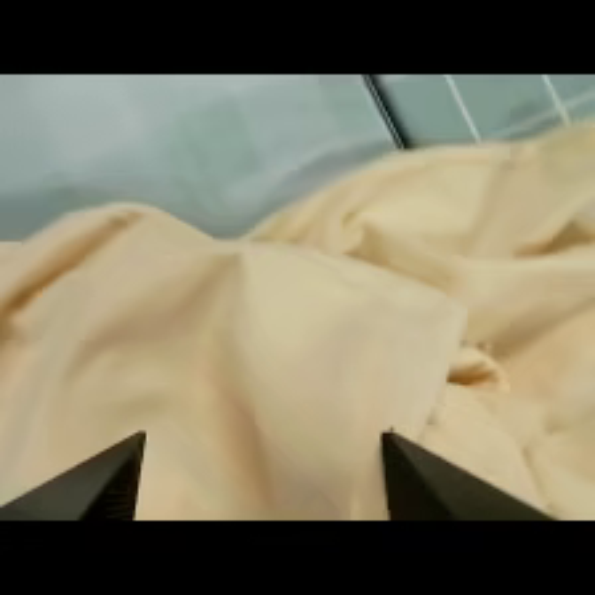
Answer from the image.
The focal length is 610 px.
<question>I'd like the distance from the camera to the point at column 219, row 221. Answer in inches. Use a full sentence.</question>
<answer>From the lens, the point at column 219, row 221 is about 11.1 inches away.</answer>
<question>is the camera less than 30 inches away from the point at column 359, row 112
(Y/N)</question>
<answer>Y</answer>
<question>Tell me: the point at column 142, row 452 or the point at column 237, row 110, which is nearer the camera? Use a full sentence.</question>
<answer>When the point at column 142, row 452 and the point at column 237, row 110 are compared by distance to the camera, the closer is the point at column 142, row 452.</answer>
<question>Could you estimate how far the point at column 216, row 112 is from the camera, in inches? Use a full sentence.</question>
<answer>The photo places the point at column 216, row 112 at a depth of 11.2 inches.</answer>
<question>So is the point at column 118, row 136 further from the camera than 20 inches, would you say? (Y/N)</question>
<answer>N</answer>
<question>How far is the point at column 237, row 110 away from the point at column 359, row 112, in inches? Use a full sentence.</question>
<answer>The distance separating the point at column 237, row 110 and the point at column 359, row 112 is roughly 2.4 inches.</answer>
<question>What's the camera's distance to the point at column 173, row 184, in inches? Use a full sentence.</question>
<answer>The depth of the point at column 173, row 184 is 11.0 inches.</answer>
